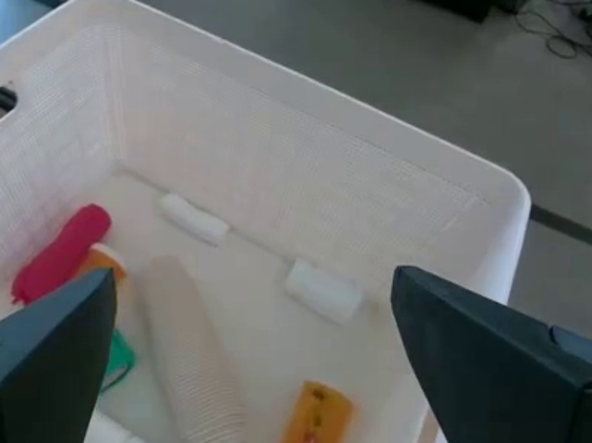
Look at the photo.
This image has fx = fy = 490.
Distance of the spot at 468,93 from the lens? ~2192 mm
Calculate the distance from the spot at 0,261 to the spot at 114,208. ~124 mm
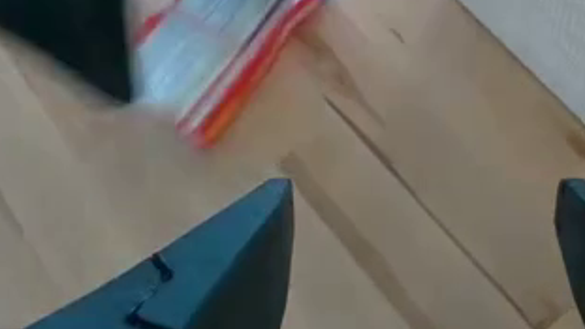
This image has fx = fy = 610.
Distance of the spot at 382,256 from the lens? ~309 mm
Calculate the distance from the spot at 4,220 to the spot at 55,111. ~67 mm
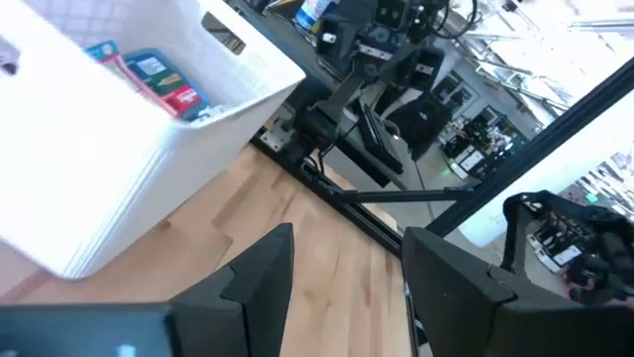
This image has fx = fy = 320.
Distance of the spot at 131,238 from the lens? ~340 mm
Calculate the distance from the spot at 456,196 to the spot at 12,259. ~705 mm
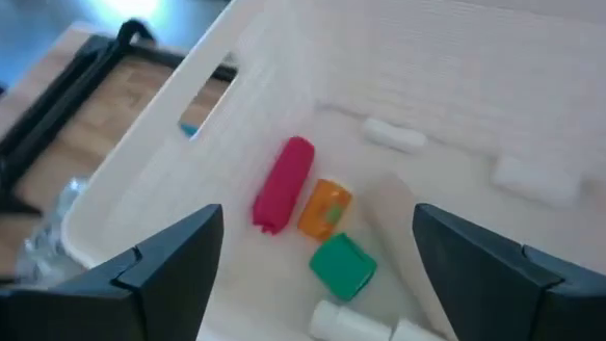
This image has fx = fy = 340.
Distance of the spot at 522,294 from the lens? ~65 mm
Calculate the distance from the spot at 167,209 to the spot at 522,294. ~263 mm
